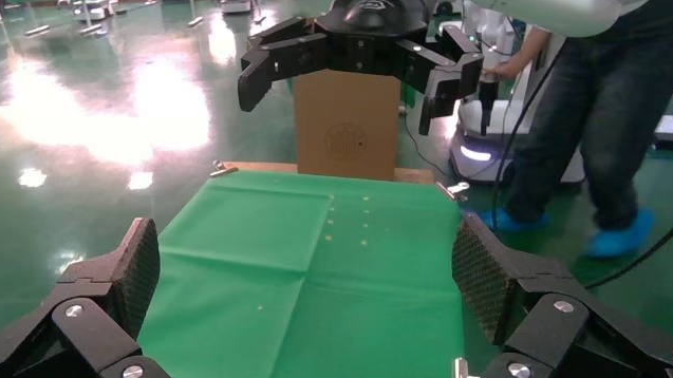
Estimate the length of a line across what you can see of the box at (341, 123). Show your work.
Real size ~ 42.1 cm
Edges: (296, 120), (397, 128)
Size in the image = sqrt((397 - 296)**2 + (128 - 120)**2) = 101 px
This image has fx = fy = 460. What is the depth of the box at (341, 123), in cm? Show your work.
Distance from the camera = focal length * real size / size in the image = 460 * 42.1 / 101 = 191.7 cm
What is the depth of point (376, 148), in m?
1.96
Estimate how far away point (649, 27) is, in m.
1.28
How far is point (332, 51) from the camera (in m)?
0.32
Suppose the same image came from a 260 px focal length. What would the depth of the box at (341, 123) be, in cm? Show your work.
Distance from the camera = focal length * real size / size in the image = 260 * 42.1 / 101 = 108.4 cm
